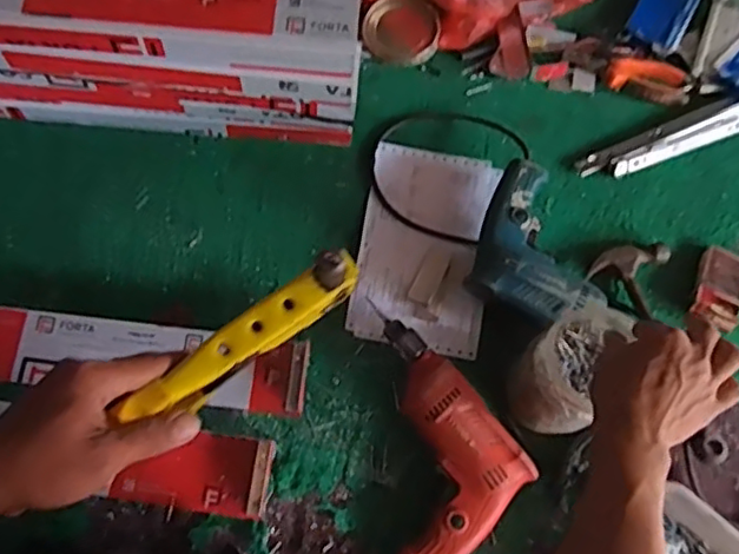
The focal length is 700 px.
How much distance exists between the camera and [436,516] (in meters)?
0.694

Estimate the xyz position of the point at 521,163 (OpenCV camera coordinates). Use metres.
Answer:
(0.167, -0.125, 0.788)

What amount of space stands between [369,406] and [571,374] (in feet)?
0.684

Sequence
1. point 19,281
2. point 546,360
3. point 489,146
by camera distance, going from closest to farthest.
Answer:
point 546,360 < point 19,281 < point 489,146

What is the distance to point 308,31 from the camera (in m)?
0.670

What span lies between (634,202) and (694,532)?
14.53 inches

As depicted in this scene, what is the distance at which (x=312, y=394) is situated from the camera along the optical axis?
74.3 centimetres

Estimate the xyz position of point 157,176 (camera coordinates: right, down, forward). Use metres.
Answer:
(-0.250, -0.118, 0.808)

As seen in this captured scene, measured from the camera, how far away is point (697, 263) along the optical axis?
32.50 inches

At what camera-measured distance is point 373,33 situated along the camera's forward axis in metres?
0.902

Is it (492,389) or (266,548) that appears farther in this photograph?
(492,389)

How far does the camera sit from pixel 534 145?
0.866 m

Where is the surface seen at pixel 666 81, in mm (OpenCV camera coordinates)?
(367, -242, 898)

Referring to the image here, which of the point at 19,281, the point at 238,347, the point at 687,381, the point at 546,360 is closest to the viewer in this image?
the point at 238,347

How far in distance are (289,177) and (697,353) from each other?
47.6 centimetres

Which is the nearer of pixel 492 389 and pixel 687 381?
pixel 687 381

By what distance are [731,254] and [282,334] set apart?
2.010 feet

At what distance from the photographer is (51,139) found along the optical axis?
2.658ft

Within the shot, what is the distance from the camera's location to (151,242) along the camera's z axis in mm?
779

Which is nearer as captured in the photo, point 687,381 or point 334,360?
point 687,381

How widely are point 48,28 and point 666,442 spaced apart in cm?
64.6

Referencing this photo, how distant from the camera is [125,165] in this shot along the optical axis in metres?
0.809

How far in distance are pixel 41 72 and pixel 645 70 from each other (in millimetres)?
708
